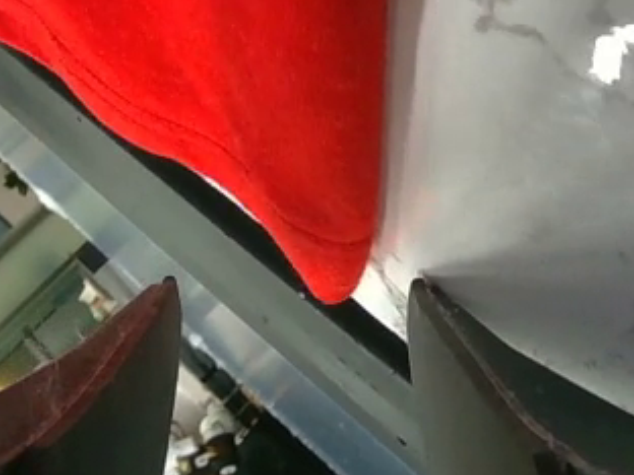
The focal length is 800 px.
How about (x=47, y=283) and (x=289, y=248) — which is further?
(x=47, y=283)

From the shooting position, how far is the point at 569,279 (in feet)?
0.340

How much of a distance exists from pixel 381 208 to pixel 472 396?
4.5 cm

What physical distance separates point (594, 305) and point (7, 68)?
28.0cm

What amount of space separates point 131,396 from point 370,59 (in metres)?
0.054

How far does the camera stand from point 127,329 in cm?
11.8

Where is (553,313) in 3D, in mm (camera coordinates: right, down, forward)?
(34, 11, 116)

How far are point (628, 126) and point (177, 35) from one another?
71 mm

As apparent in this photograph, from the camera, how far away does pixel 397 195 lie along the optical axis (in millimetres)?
125

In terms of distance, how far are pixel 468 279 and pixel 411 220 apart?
1.3cm

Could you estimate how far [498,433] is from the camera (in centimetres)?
8.6

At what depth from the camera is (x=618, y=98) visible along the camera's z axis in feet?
0.225

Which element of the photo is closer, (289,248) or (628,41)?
(628,41)

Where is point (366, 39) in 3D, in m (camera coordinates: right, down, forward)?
(0.006, -0.022, 0.088)

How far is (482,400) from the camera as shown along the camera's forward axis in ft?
0.305

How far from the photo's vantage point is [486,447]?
0.300 ft

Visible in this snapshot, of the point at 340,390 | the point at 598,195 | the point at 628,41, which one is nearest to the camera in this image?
the point at 628,41

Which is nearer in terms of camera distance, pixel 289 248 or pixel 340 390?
pixel 289 248

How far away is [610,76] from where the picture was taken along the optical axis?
67 millimetres

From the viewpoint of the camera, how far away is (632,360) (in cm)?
10.9

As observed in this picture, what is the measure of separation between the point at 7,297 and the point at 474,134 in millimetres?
5442

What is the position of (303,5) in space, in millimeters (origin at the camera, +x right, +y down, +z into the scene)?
(-1, -25, 84)

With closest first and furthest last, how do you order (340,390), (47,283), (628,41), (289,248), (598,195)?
1. (628,41)
2. (598,195)
3. (289,248)
4. (340,390)
5. (47,283)
